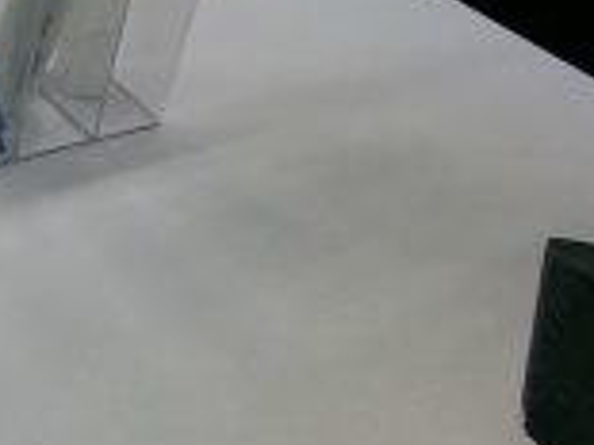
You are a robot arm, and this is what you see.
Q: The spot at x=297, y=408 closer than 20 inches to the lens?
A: Yes.
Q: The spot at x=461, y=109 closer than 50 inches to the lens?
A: Yes.
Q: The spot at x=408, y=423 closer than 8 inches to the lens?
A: No.
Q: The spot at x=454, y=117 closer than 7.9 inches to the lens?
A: No.
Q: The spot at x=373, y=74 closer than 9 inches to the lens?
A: No.
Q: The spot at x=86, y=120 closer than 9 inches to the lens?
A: No.
